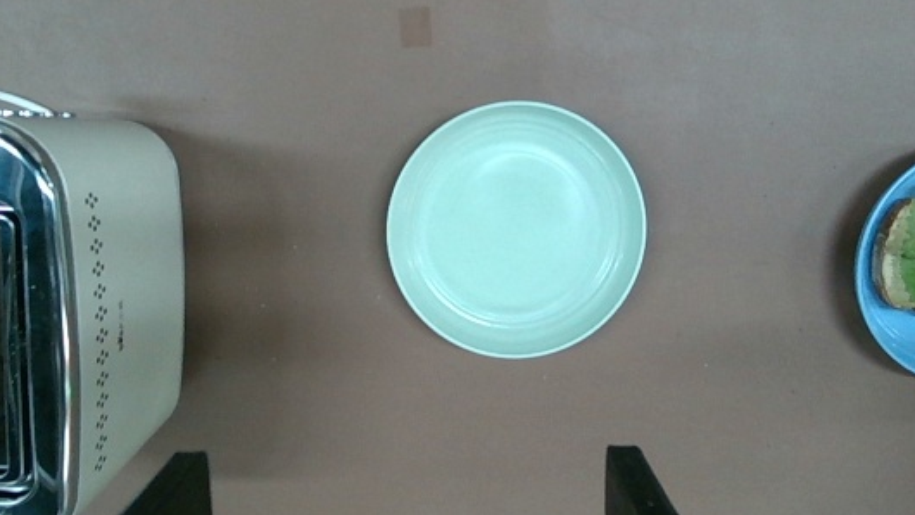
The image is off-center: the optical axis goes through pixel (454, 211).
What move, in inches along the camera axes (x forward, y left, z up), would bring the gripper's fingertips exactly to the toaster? (9.0, 7.7, 0.2)
